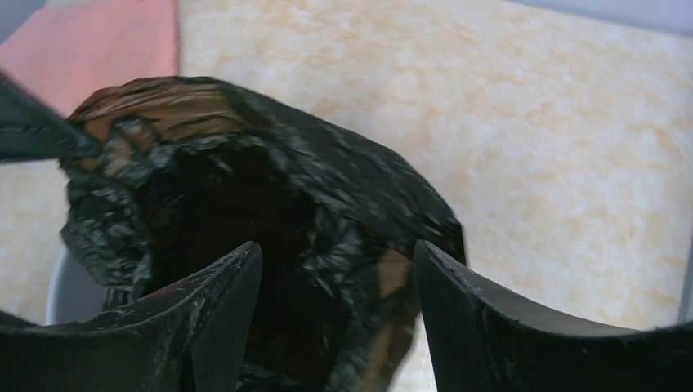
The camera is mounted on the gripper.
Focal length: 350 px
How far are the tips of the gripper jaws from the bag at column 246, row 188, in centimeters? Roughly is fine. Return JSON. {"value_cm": 14}
